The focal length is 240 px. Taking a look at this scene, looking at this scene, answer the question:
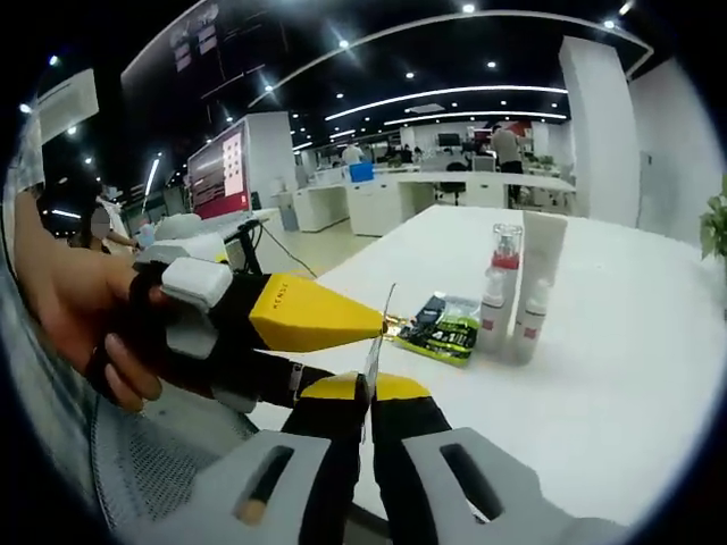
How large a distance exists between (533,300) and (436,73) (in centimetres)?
497.0

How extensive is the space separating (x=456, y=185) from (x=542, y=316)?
3536 millimetres

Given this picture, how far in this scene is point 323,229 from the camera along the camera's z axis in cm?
381.0

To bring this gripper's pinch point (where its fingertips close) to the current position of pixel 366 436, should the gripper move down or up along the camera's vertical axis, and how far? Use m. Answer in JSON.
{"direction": "down", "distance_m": 0.125}

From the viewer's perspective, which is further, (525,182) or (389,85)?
(389,85)

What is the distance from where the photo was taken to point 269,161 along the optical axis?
4185 millimetres

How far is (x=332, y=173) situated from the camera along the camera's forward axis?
3.443m

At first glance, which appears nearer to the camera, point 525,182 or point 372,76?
point 525,182

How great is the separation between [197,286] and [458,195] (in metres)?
3.783

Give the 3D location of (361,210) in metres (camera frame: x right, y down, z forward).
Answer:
(-0.053, -0.746, 3.021)

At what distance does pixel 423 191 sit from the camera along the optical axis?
307.3cm

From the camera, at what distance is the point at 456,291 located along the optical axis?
0.442 m

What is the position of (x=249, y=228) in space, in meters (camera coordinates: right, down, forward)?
(-0.251, -0.086, 0.469)

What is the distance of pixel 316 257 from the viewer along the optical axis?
2.737 meters

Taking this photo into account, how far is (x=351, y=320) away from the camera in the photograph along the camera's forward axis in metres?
0.081

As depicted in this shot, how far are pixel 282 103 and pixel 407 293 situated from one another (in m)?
5.376

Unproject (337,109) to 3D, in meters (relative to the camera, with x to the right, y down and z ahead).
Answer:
(-0.671, -3.816, 4.814)

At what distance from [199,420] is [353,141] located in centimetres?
593.3

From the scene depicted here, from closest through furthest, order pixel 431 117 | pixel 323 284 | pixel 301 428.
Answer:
pixel 301 428 < pixel 323 284 < pixel 431 117

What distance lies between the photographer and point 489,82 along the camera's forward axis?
3.292 m

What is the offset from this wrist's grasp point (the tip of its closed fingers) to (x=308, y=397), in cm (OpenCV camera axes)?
(-3.4, -0.5, -4.6)

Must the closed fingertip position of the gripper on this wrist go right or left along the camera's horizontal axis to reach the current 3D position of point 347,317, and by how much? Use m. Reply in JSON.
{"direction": "left", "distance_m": 0.018}

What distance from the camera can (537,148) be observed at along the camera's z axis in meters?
4.190

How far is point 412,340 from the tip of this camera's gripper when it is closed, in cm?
22.9

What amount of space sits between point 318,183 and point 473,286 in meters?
3.616

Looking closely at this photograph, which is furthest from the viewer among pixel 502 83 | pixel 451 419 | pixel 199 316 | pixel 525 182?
pixel 502 83
